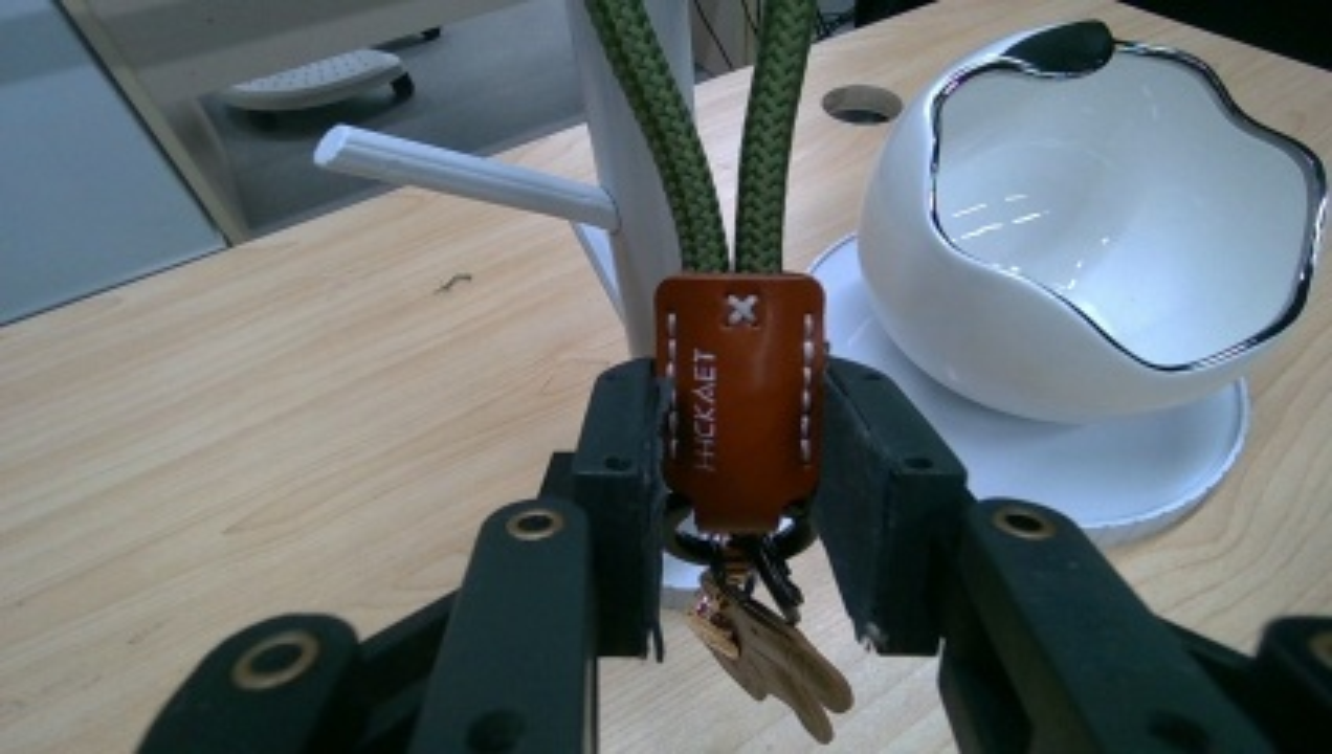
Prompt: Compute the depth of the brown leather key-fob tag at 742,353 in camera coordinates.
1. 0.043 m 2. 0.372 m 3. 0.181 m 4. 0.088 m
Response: 4

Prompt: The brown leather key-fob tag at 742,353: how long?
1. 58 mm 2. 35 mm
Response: 2

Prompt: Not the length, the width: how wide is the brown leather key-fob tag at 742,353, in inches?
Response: 0.8 in

